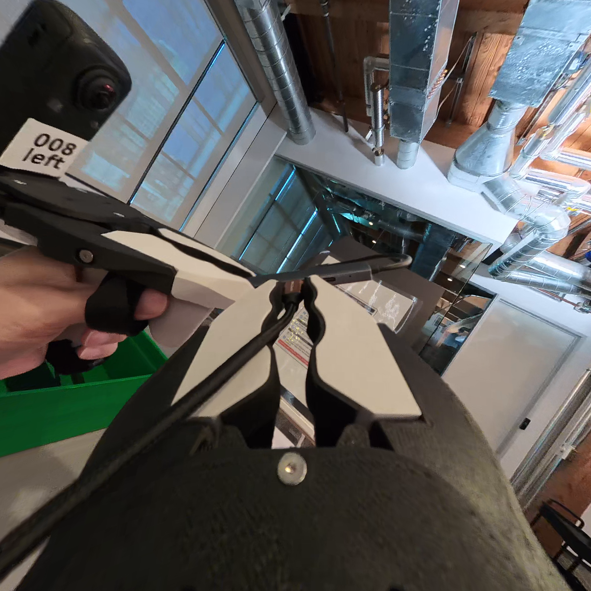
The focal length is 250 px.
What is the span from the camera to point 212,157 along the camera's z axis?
320.6cm

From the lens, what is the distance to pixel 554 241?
86.17 inches

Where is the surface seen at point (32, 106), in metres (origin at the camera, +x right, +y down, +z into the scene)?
(-0.122, -0.088, 0.115)

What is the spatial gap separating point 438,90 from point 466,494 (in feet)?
9.146

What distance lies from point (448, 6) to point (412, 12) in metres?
0.193

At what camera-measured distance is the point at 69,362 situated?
168 mm

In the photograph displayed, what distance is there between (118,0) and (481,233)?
3.646 m

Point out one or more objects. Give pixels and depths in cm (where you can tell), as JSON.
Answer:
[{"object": "green bin", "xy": [64, 406], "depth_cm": 28.0}, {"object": "black usb-c cable", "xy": [230, 368]}]

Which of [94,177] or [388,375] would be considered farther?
[94,177]

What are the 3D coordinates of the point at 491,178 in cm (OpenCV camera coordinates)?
(178.5, -107.0, 225.9)

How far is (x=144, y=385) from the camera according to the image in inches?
2.83

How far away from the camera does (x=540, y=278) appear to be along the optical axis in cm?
284.2

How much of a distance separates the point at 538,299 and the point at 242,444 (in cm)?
447.3

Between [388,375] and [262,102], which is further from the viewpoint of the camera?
[262,102]

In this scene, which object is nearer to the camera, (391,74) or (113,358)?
(113,358)

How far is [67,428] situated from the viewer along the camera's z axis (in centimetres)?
30.5

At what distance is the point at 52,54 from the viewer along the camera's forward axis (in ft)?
0.358

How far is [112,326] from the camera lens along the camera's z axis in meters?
0.133
